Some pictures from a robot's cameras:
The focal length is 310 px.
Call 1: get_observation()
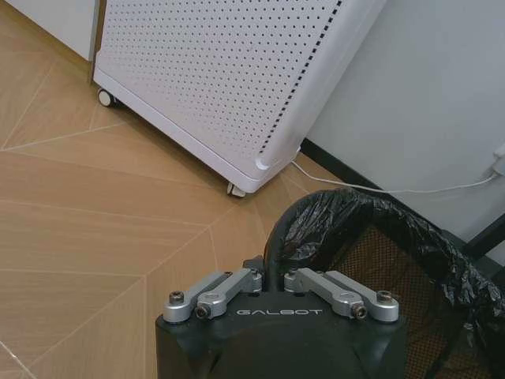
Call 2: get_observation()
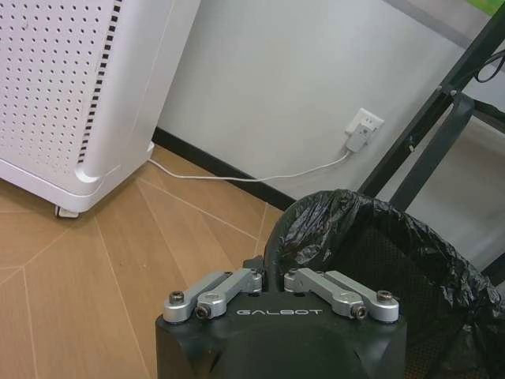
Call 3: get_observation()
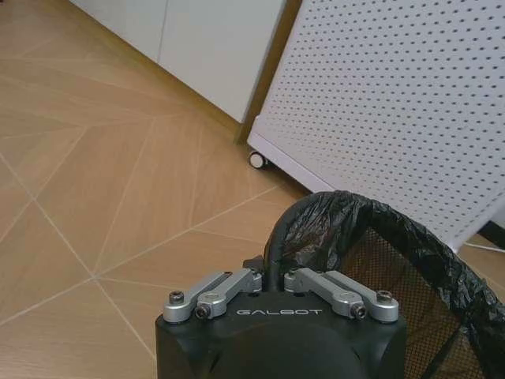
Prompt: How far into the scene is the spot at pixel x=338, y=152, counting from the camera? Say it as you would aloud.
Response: Six hundred ninety-eight millimetres

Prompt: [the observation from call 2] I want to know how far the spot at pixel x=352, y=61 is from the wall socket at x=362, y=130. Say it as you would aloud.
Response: One hundred ninety-seven millimetres

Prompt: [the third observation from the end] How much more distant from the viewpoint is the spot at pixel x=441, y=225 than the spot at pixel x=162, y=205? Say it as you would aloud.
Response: Three hundred seventy-two millimetres

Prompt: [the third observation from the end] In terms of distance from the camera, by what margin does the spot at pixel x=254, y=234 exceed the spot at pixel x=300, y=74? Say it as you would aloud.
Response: One hundred fifty-four millimetres

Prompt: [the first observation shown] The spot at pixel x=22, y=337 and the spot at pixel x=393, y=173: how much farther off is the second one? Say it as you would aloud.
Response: Six hundred seventy-six millimetres

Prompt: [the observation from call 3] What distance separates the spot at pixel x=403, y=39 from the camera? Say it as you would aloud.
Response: Five hundred fifty-eight millimetres

